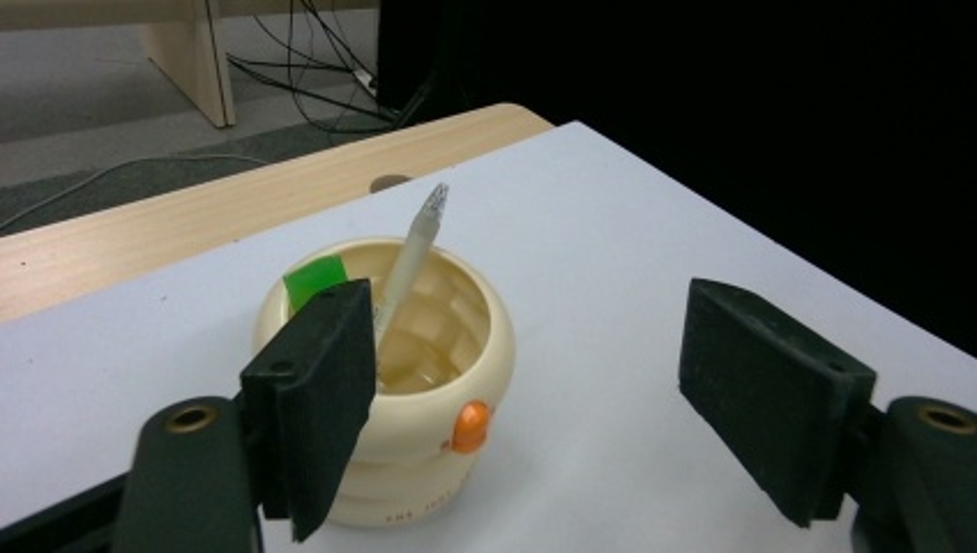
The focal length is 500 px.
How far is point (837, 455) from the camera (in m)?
0.070
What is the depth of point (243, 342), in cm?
28.4
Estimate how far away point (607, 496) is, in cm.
26.4
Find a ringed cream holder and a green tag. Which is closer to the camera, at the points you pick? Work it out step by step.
Ringed cream holder: pixel (445, 360), depth ~ 24.0 cm
Green tag: pixel (321, 273), depth ~ 20.0 cm
Compare the depths: 20.0 < 24.0
Closer to the camera: green tag
